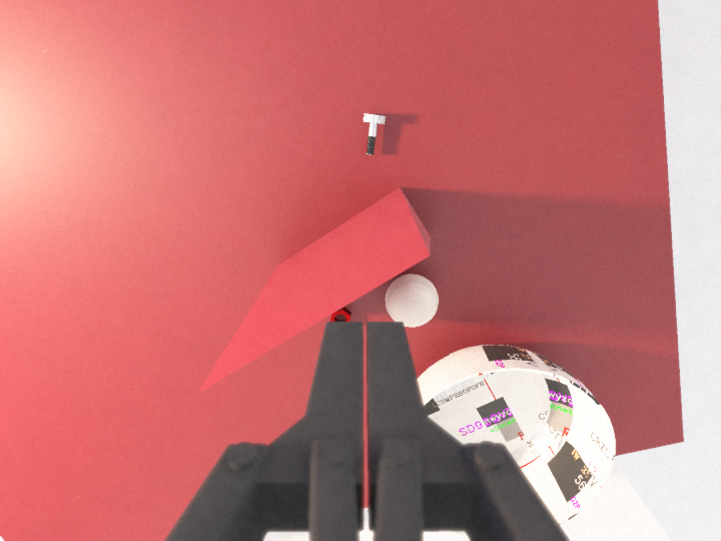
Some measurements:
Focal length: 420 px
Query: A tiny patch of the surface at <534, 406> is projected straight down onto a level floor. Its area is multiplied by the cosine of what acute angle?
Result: 0 deg
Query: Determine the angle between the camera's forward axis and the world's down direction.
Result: 20 deg
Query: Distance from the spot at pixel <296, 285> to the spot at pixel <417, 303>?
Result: 123mm
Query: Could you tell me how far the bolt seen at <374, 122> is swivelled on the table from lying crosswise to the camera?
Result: 83 deg
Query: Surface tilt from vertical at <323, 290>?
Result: 0 deg
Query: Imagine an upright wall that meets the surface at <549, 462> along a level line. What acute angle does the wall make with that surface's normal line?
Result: 66 deg
